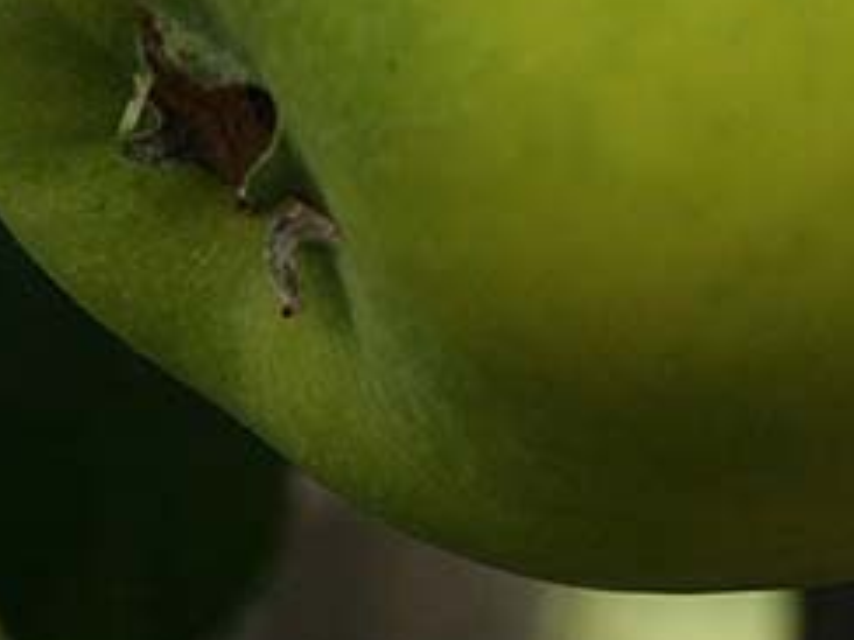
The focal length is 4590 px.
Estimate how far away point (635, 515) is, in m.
0.215
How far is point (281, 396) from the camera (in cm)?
23.2
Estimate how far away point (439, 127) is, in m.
0.203
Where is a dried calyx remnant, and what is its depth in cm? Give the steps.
Location: (222, 141)
Opposite edges: (138, 26), (299, 309)
Apparent size = √((299 − 138)² + (309 − 26)²) = 326 px
Physical size ≈ 1.6 cm
Depth = focal length × physical size ÷ apparent size = 4590 × 1.6 ÷ 326 = 22.5 cm
